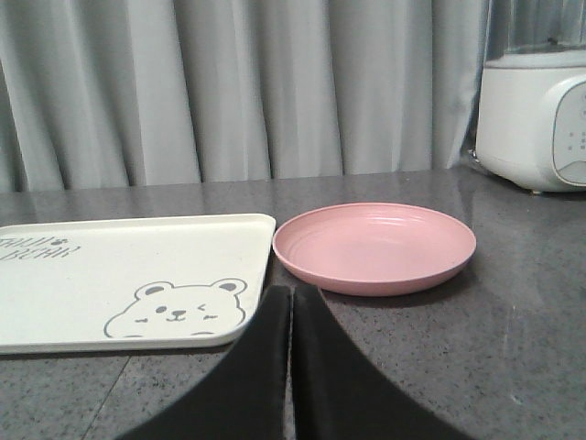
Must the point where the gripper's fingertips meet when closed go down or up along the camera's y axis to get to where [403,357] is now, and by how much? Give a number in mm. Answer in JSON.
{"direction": "down", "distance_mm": 76}

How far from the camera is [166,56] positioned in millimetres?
744

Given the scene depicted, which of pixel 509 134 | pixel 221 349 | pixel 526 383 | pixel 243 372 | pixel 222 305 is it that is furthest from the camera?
pixel 509 134

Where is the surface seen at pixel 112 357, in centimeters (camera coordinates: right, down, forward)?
(-13.4, 11.3, 34.1)

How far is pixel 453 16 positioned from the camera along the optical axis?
73.0 cm

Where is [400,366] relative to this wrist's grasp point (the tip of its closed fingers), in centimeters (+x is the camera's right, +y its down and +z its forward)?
(7.4, 7.9, 19.1)

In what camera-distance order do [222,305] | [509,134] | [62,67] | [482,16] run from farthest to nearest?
[62,67]
[482,16]
[509,134]
[222,305]

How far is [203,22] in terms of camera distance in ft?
2.45

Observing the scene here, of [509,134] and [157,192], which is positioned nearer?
[509,134]

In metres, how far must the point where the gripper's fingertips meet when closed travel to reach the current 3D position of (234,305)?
0.28

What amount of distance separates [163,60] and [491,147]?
531 millimetres

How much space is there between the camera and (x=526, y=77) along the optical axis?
582 millimetres

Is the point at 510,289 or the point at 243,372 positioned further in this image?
the point at 510,289

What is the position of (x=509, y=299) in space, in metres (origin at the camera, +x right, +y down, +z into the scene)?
(0.182, 0.078, 0.382)

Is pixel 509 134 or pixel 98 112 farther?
pixel 98 112

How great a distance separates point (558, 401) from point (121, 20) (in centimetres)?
77.0

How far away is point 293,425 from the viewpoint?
26.8 cm

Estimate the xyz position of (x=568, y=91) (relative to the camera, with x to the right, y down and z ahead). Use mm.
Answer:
(330, -138, 548)

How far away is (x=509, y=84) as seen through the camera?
61.2 cm

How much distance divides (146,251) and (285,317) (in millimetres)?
455

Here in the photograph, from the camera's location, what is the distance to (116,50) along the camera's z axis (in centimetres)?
76.3

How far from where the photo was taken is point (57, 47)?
2.516ft

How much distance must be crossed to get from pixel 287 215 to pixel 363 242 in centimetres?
15.1

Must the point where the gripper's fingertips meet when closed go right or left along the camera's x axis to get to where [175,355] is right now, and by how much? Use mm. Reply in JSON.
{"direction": "left", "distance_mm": 87}

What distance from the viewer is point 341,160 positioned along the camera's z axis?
80.7 centimetres

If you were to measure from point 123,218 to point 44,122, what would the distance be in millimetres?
296

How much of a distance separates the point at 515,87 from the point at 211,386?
2.098 ft
